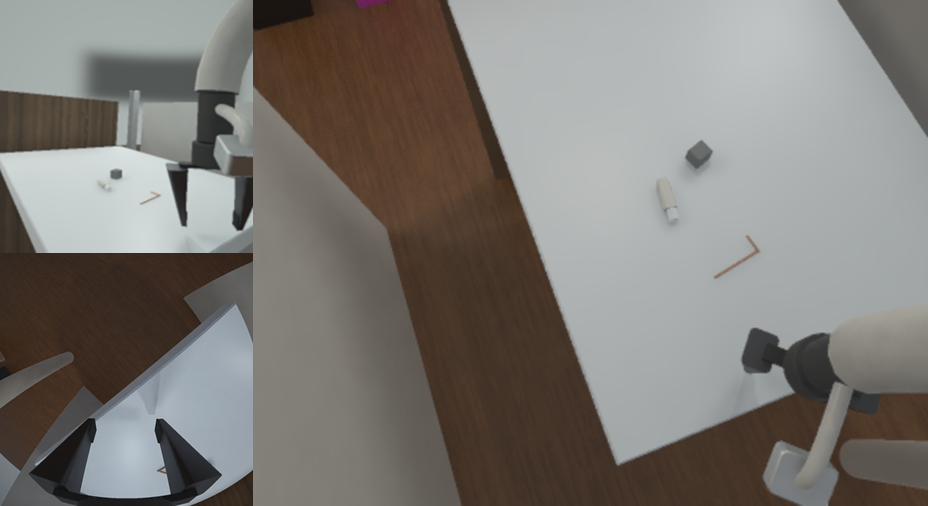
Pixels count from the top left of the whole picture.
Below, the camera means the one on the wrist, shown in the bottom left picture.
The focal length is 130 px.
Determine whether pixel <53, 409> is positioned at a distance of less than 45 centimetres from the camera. no
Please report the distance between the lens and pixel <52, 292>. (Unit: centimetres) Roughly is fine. 72 centimetres
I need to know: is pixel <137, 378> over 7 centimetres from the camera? yes
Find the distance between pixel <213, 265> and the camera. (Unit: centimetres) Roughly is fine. 57 centimetres
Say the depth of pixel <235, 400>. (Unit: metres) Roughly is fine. 0.14 metres
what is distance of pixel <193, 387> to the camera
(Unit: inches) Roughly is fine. 5 inches
